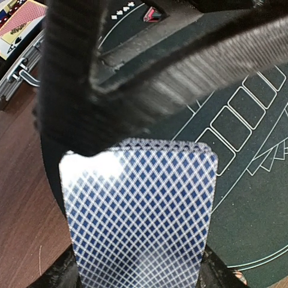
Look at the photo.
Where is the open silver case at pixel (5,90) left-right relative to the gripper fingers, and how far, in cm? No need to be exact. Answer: 16 cm left
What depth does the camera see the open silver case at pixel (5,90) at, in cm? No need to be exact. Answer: 20 cm
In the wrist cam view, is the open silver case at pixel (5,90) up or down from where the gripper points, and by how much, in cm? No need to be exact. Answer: 7 cm up
